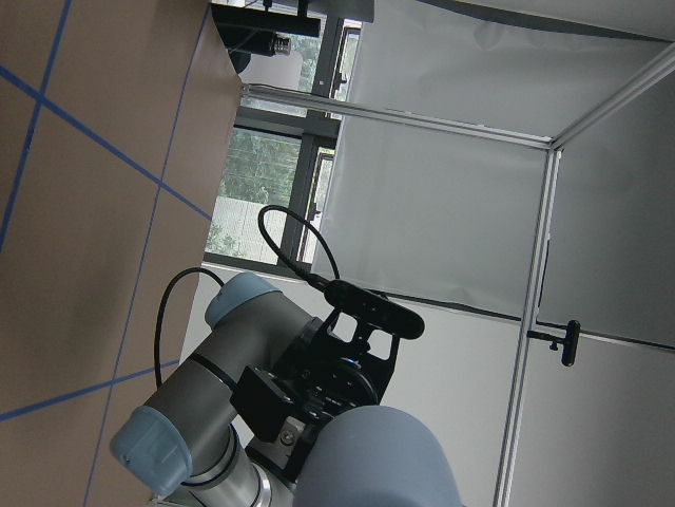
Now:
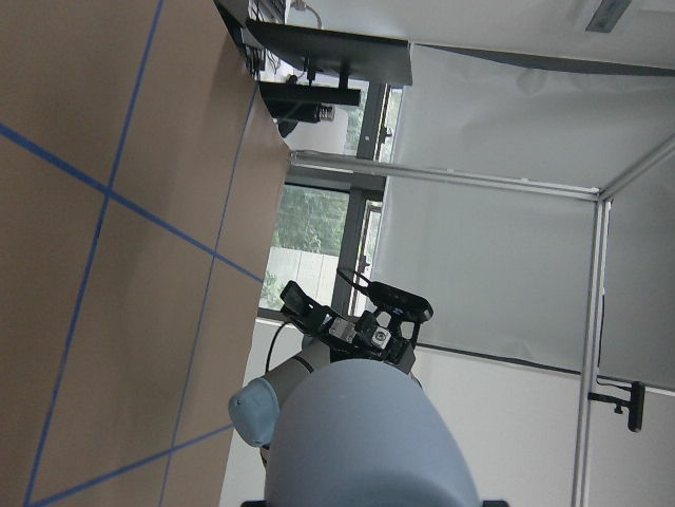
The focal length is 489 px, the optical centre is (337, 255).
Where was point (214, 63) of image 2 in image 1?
out of view
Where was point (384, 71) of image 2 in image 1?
[345, 3]
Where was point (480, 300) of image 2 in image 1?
[427, 251]
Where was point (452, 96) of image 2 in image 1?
[410, 43]
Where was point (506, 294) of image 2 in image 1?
[453, 245]
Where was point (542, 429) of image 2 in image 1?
[480, 373]
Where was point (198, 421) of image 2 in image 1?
[143, 359]
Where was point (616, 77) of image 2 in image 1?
[570, 35]
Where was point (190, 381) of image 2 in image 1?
[134, 317]
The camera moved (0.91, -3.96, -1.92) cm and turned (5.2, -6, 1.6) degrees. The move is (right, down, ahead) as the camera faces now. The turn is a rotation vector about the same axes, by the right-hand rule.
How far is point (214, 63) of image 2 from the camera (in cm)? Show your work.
Same point in image 1: out of view, so can't triangulate
Depth ≈ 89.8 cm
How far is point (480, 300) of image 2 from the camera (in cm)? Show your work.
Same point in image 1: (427, 251)
Lens distortion: small
Without the rotation = (427, 251) rotated by (-5.2, 6, -1.6) degrees = (482, 293)
Disparity in y = 293 − 300 = -7 px, too small to triangulate
Depth ≈ 255.9 cm
